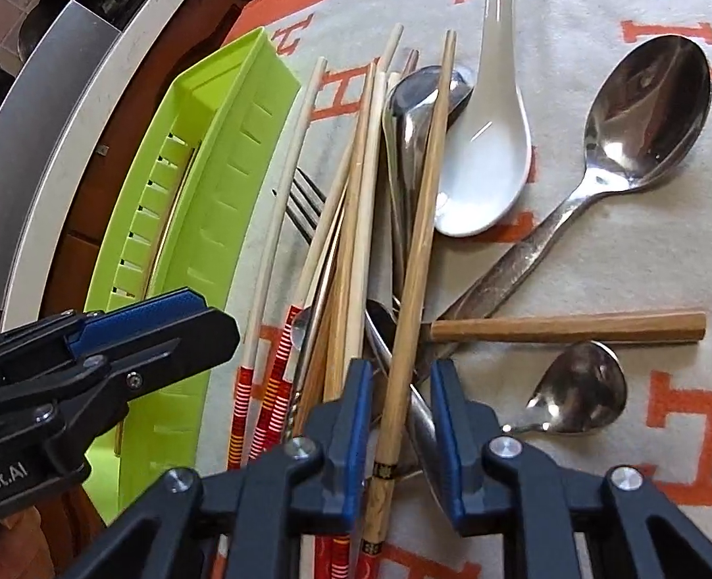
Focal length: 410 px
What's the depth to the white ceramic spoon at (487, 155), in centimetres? approx. 13.8 cm
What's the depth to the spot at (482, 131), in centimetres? approx. 14.3 cm
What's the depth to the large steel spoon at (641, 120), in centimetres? approx. 9.5 cm
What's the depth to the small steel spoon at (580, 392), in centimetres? approx. 9.7 cm
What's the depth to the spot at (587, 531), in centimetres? approx. 6.2 cm
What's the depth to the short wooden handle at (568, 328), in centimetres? approx. 10.2 cm
